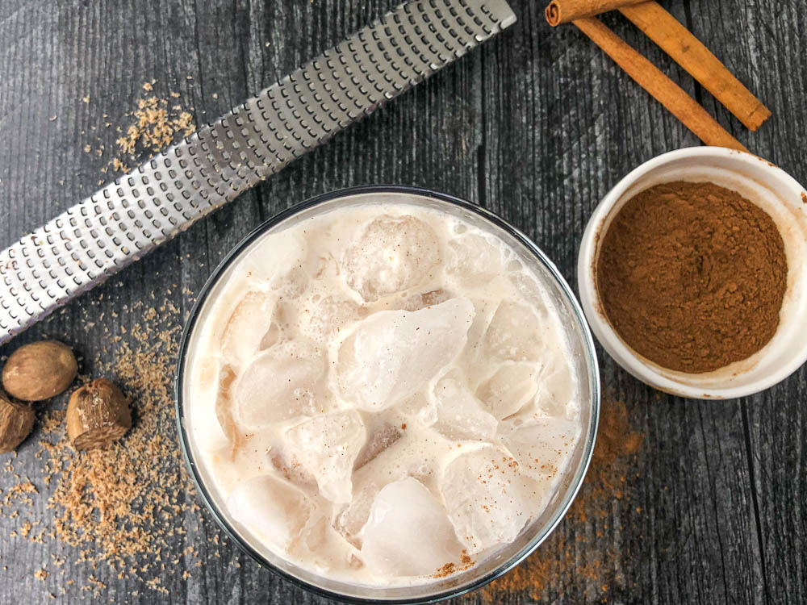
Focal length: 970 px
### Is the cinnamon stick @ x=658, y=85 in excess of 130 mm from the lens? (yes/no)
Yes

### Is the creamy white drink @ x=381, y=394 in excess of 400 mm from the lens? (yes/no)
No

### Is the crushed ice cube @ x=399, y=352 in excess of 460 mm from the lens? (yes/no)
No

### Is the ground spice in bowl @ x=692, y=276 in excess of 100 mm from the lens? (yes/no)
Yes

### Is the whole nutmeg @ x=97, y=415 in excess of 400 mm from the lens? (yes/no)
No

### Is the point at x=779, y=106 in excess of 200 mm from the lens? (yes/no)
Yes

